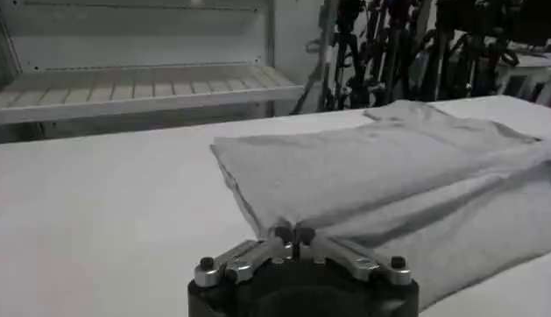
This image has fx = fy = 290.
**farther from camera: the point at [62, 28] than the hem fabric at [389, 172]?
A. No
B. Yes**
B. Yes

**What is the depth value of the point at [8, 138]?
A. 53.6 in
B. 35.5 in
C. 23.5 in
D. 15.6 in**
B. 35.5 in

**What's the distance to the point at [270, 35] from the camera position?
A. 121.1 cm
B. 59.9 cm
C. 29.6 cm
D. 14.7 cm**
A. 121.1 cm

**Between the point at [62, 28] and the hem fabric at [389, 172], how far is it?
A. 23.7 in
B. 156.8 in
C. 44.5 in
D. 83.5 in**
C. 44.5 in

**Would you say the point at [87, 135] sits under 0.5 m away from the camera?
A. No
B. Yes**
A. No

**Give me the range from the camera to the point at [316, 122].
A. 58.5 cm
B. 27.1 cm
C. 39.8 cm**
A. 58.5 cm

